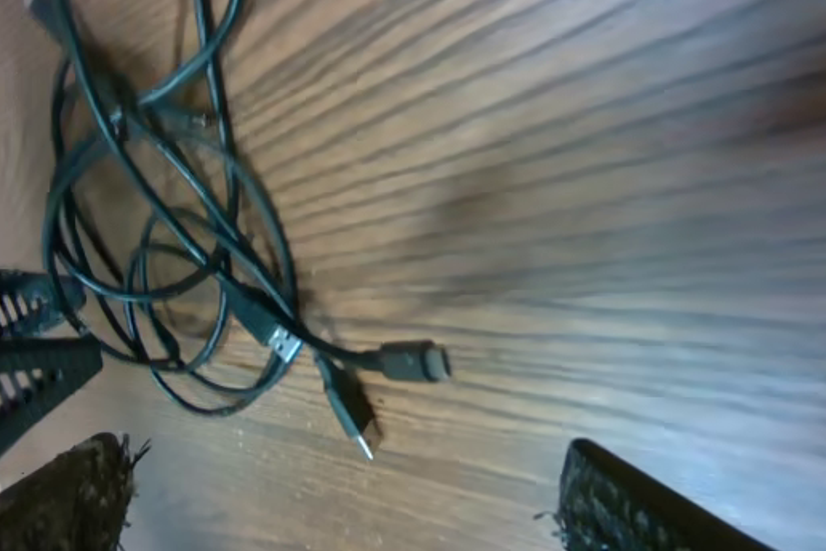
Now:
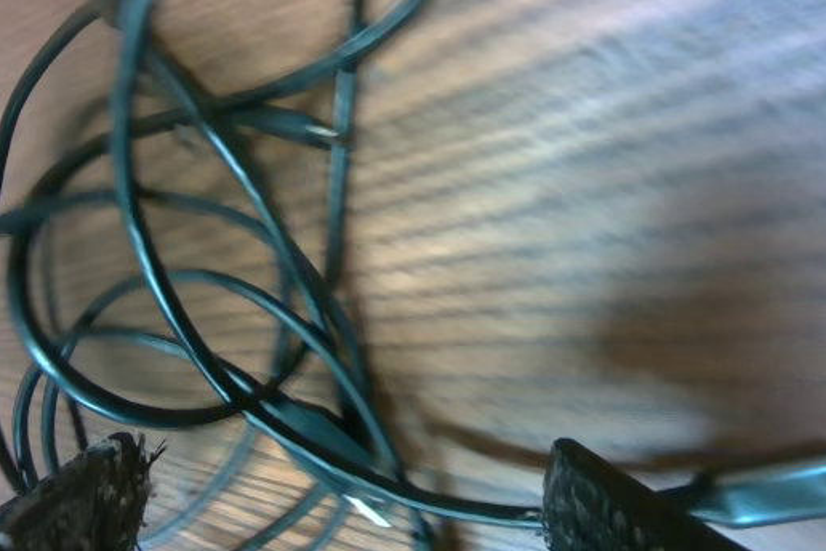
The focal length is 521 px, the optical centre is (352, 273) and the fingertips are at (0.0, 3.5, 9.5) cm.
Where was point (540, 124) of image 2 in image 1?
[327, 81]
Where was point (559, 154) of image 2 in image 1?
[342, 100]
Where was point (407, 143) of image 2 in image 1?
[259, 105]
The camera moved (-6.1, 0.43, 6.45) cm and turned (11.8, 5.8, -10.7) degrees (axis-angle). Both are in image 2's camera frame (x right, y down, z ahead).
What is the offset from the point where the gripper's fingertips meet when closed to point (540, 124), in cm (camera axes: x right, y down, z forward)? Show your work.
Same point in image 1: (327, 81)
Lens distortion: small
Without the rotation = (327, 81) rotated by (-11.8, -5.8, 10.7) degrees = (301, 188)
Shift in x = 301 - 540 = -239 px
Pixels from centre = 301 - 352 = -51 px
Depth = (focal length * move right - pixels from centre * move ahead) / shift = (521 * (-6.1) - (-51) * 6.45) / (-239) = (-3178.1 - (-328.95)) / (-239) = -2849.15 / (-239) = 11.9 cm
Right of the camera = (x - centre x) * depth / focal length = (540 - 352) * 11.9 / 521 = 4.3 cm
Down from the camera = (y - centre y) * depth / focal length = (124 - 273) * 11.9 / 521 = -3.4 cm
From the fingertips = (right, down, depth) - fingertips = (4.3, -3.4, 11.9) - (0.0, 3.5, 9.5) = (4.3, -6.9, 2.4) cm
Is that point where the fingertips would close? no
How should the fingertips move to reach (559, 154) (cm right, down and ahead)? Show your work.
Same point in image 1: (342, 100)
Lens distortion: small
Without the rotation = (342, 100) rotated by (-11.8, -5.8, 10.7) degrees = (312, 208)
Shift in x = 312 - 559 = -247 px
Pixels from centre = 312 - 352 = -40 px
Depth = (focal length * move right - pixels from centre * move ahead) / shift = (521 * (-6.1) - (-40) * 6.45) / (-247) = (-3178.1 - (-258)) / (-247) = -2920.1 / (-247) = 11.8 cm
Right of the camera = (x - centre x) * depth / focal length = (559 - 352) * 11.8 / 521 = 4.7 cm
Down from the camera = (y - centre y) * depth / focal length = (154 - 273) * 11.8 / 521 = -2.7 cm
From the fingertips = (right, down, depth) - fingertips = (4.7, -2.7, 11.8) - (0.0, 3.5, 9.5) = (4.7, -6.2, 2.3) cm
Is that point where the fingertips would close? no
